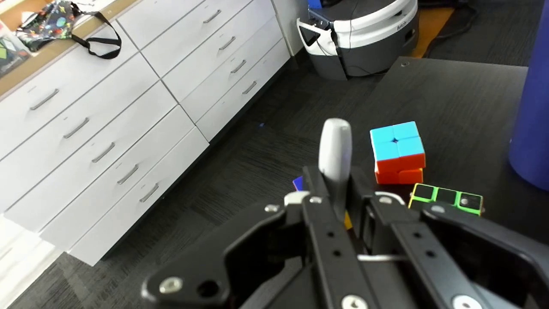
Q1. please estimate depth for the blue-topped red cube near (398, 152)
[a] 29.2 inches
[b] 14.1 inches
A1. b

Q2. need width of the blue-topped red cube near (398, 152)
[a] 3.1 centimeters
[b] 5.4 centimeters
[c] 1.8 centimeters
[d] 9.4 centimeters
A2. b

